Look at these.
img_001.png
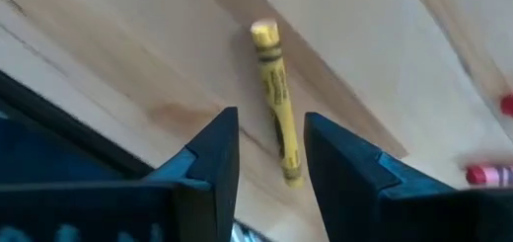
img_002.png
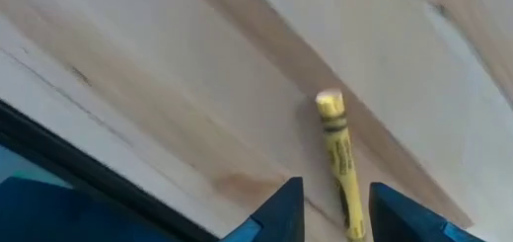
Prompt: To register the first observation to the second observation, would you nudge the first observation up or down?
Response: Down

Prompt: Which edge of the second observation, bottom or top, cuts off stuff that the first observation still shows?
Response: Bottom

